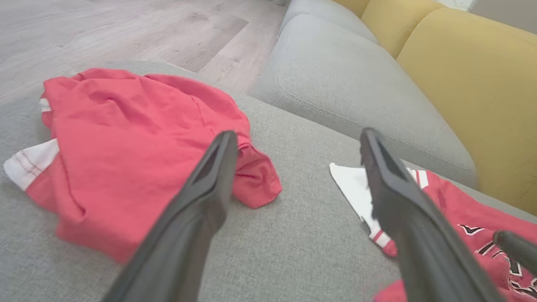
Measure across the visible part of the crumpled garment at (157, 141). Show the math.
True size ≈ 18.9 cm
Opposite edges: (28, 195), (239, 108)
Size in the image = √((239 − 28)² + (195 − 108)²) = 228 px
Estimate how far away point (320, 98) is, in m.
0.692
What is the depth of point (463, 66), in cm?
106.9
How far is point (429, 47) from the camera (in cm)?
137.0
